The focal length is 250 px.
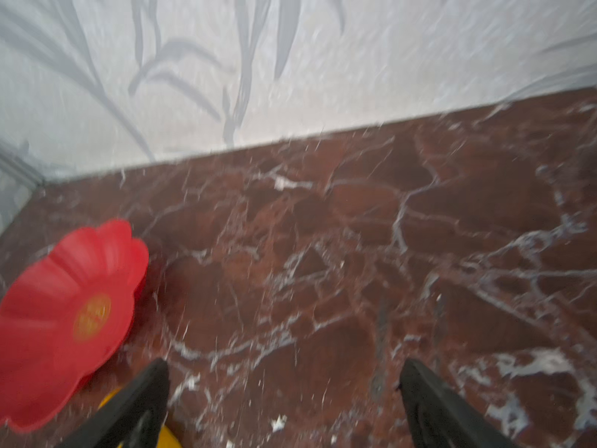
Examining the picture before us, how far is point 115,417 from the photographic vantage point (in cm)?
6.2

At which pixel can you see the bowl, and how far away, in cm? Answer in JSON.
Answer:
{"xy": [61, 322], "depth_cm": 35.3}

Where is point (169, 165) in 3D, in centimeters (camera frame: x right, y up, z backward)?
(-27.3, 11.4, -51.2)

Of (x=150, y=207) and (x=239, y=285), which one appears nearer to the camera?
(x=239, y=285)

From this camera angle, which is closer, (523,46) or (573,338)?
(573,338)

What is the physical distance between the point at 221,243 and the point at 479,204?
0.336 m

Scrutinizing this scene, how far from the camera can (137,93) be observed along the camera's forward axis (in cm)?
45.2

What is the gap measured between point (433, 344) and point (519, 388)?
64 millimetres

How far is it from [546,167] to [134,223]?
1.990 feet

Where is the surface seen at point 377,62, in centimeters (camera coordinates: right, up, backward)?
(11.7, 22.7, -38.8)

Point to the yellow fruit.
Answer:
(165, 435)

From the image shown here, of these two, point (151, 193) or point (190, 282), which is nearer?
point (190, 282)

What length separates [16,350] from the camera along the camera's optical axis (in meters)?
0.317

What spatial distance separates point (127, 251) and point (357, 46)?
0.440m

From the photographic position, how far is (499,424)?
0.680 ft

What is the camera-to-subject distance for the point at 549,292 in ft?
0.816

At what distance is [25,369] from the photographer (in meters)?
0.304

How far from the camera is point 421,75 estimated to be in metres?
0.397

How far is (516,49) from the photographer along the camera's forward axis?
1.199 feet
